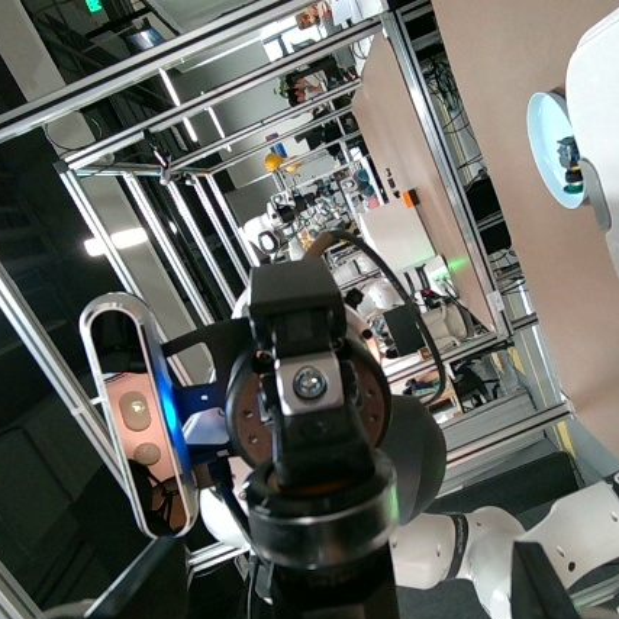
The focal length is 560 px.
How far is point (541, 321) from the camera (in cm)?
145.8
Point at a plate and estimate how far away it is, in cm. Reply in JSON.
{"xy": [547, 116], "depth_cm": 86.0}
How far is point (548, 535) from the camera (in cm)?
80.3
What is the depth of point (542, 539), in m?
0.798
